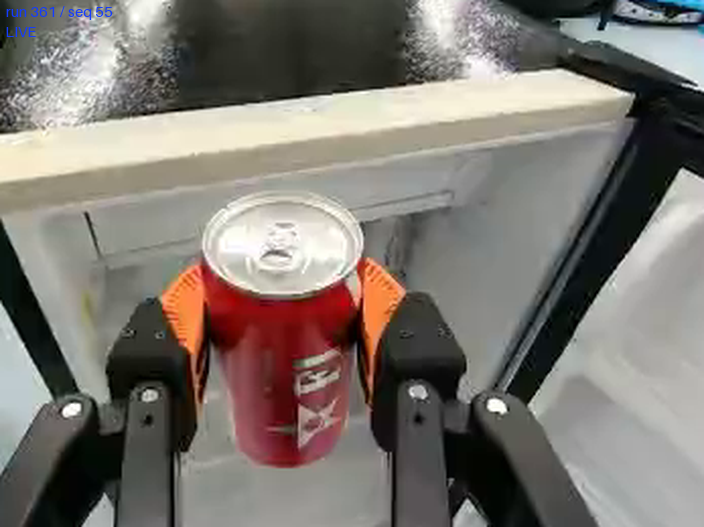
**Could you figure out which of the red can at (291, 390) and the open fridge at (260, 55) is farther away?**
the open fridge

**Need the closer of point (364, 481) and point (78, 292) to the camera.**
point (78, 292)

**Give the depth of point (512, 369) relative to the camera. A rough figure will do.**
59 centimeters

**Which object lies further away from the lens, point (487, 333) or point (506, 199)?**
point (487, 333)

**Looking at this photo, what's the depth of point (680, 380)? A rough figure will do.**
38 centimeters

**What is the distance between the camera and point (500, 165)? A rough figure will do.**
49 centimeters

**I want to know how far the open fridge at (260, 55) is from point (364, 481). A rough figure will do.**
79 centimeters

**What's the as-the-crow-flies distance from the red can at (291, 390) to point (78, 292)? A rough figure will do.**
24 centimeters

